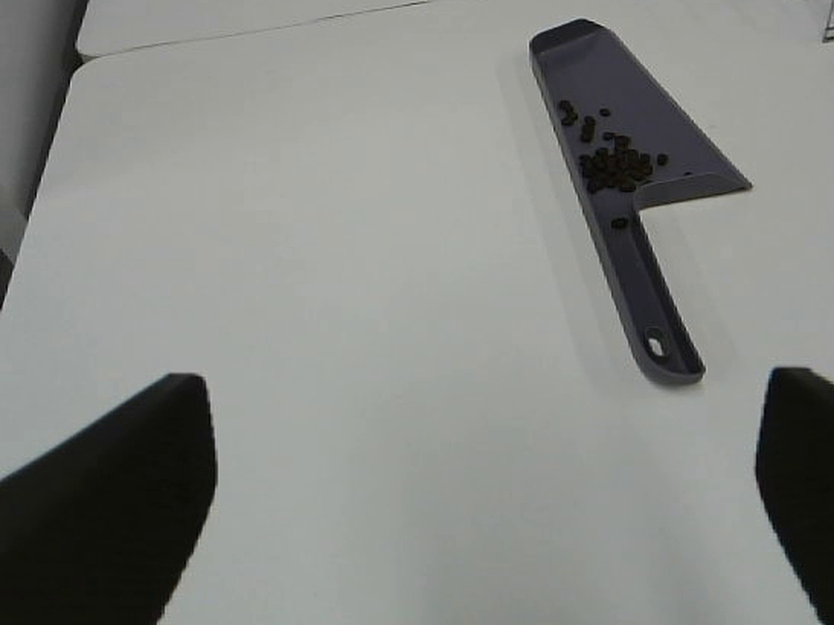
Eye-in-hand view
Q: Before grasping the dustpan handle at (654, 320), does the gripper need to go left? (Y/N)
A: N
Q: How far should the end effector advance along its axis to be level with the dustpan handle, in cm? Digits only.
A: 29.0
